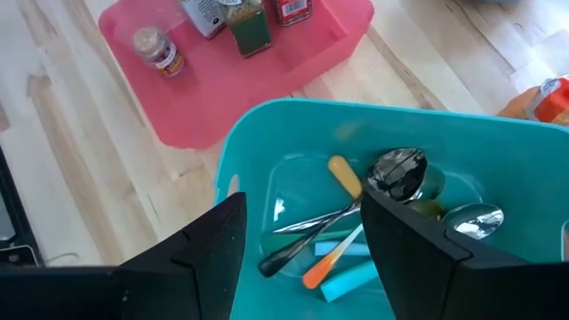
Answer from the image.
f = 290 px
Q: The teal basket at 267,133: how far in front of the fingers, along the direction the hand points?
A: 6 inches
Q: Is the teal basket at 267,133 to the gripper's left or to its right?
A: left
